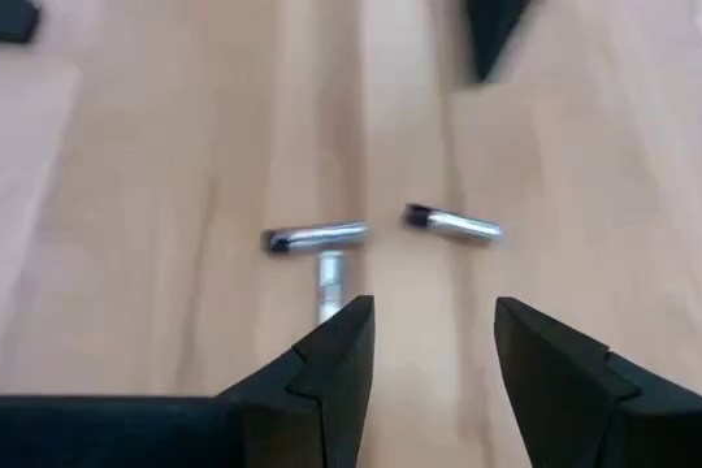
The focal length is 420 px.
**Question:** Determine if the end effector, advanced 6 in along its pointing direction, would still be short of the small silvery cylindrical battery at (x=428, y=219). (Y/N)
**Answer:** N

